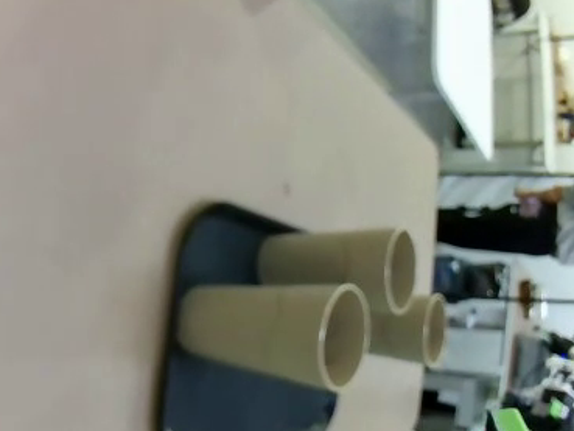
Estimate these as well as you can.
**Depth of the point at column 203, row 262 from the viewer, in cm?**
54.4 cm

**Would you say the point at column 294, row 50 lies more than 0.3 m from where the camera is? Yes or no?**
yes

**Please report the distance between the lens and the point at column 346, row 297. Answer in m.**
0.484 m

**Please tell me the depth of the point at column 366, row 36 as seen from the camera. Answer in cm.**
260.9 cm

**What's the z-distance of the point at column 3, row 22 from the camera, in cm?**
35.7 cm

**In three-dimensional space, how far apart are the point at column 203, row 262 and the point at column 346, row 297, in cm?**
14.7 cm

